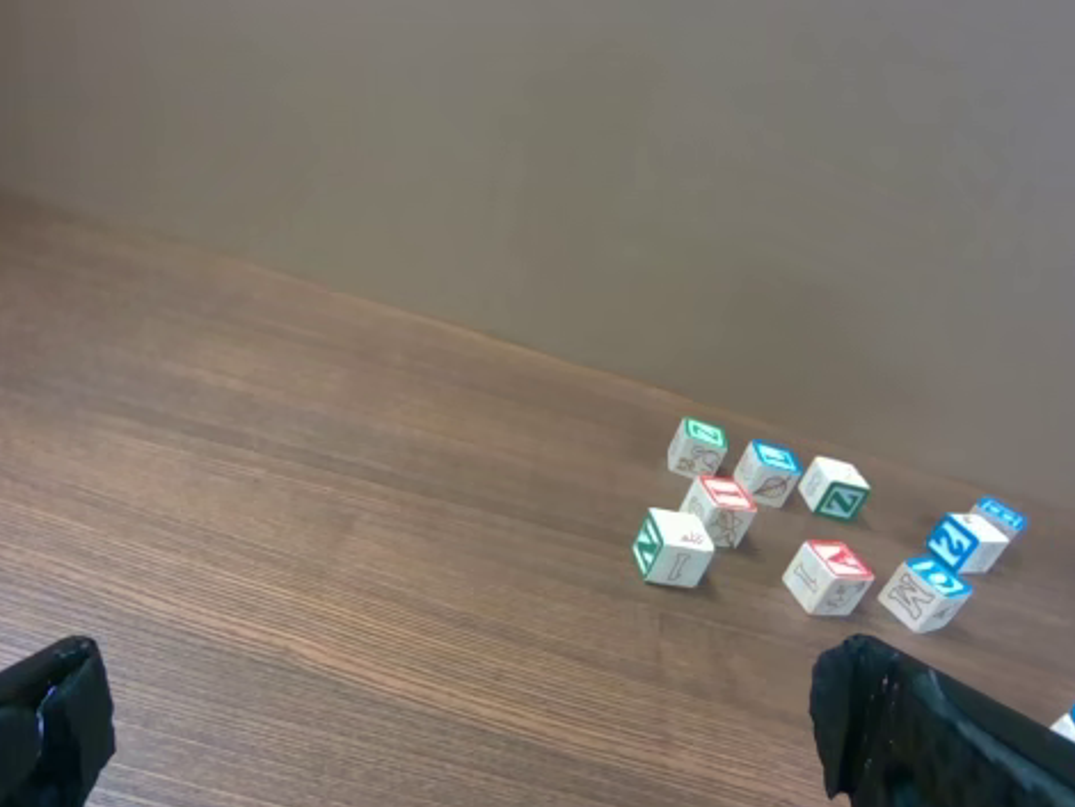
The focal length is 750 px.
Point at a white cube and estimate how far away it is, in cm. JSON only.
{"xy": [826, 579], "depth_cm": 40.8}
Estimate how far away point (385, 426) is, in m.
0.47
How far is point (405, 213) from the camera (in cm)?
60.0
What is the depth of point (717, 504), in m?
0.44
